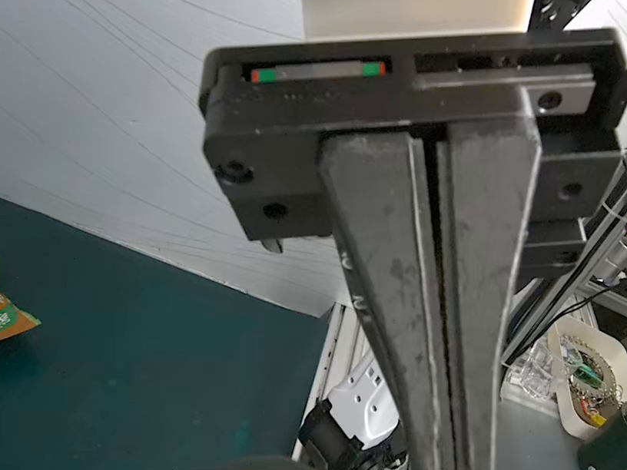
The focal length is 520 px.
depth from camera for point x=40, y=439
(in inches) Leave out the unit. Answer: 22.6
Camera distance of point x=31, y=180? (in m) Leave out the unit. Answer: 0.864
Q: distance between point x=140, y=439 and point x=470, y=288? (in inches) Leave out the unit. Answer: 22.7
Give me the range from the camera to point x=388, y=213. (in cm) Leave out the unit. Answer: 10.8
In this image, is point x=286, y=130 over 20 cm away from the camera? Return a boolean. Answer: false
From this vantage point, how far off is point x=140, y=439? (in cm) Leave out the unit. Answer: 59.7
